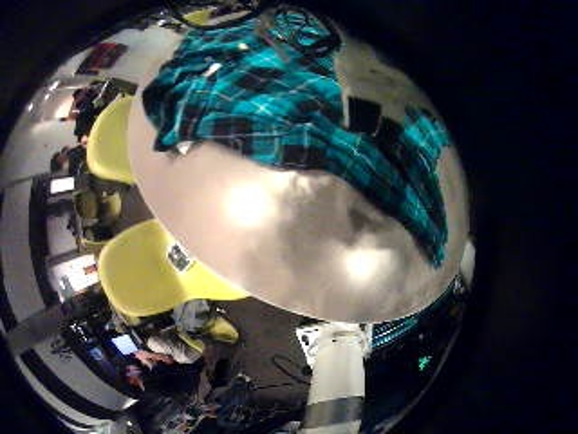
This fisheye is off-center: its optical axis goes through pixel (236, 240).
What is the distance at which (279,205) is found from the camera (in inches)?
4.78

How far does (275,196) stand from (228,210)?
5.2 centimetres

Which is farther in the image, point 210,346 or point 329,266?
point 210,346

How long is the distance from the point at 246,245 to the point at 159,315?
1.982 meters

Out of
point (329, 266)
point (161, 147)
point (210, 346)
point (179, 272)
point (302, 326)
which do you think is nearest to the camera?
point (329, 266)

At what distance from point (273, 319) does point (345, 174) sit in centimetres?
125.7

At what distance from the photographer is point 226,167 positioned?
0.441ft

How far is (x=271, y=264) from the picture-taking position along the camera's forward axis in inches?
5.44

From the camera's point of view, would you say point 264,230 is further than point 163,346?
No

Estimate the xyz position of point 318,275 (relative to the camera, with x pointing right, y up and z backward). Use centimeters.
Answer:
(8.3, -3.5, -11.8)

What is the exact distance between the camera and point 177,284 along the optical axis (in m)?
0.711

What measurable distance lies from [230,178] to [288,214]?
0.071m

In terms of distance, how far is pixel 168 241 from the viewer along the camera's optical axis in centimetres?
73.0

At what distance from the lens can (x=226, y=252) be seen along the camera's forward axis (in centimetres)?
16.0

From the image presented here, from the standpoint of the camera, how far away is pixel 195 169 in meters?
0.152

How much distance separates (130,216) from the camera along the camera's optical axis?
68.91 inches

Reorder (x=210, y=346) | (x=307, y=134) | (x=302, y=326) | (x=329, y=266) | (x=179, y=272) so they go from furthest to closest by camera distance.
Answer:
(x=210, y=346)
(x=179, y=272)
(x=302, y=326)
(x=329, y=266)
(x=307, y=134)

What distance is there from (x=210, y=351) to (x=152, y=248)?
3.019 feet

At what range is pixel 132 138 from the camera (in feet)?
0.675

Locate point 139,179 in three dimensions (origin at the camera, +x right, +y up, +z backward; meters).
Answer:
(-0.182, 0.117, -0.212)

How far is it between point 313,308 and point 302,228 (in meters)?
0.090

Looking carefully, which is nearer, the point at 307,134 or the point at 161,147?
the point at 307,134

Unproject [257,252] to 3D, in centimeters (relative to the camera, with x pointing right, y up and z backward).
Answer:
(2.4, -1.2, -14.2)
